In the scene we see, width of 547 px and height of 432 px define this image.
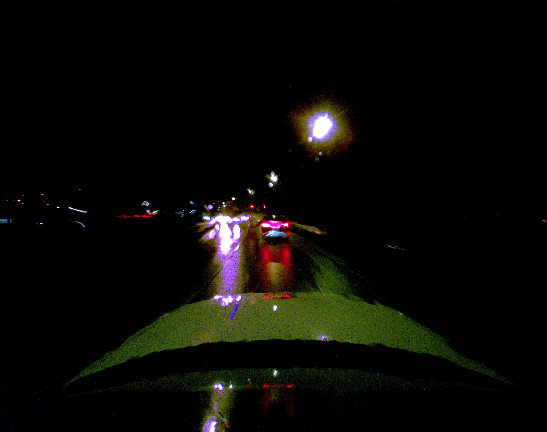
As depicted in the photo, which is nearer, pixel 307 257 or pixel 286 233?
pixel 307 257

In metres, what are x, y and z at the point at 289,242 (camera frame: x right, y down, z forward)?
(0.69, 1.56, 11.58)

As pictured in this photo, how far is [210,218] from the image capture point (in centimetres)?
3255

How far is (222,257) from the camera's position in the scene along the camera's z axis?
764 cm

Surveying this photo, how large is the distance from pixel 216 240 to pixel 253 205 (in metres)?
18.0

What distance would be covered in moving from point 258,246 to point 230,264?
359 centimetres

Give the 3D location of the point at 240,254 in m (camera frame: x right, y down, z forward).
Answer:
(-1.52, 1.60, 8.43)

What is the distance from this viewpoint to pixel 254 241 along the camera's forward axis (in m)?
11.6

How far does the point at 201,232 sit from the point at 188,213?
19374 mm

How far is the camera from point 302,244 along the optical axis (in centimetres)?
1081

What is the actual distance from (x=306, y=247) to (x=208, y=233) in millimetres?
12729

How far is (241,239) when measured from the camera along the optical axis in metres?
13.2

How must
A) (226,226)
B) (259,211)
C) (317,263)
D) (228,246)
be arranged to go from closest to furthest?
(317,263) < (228,246) < (259,211) < (226,226)

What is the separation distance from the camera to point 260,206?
3062 centimetres

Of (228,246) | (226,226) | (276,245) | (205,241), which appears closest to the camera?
(228,246)

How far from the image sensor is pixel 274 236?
1154 cm

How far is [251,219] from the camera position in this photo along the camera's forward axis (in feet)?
99.4

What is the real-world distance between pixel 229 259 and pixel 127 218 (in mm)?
23711

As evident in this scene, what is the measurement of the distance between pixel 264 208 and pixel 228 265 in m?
24.3

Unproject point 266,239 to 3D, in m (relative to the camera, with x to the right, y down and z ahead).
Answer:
(-0.60, 1.36, 11.55)

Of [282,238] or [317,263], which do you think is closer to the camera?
[317,263]

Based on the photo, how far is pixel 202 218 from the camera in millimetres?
53075

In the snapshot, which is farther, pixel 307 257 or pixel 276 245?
pixel 276 245
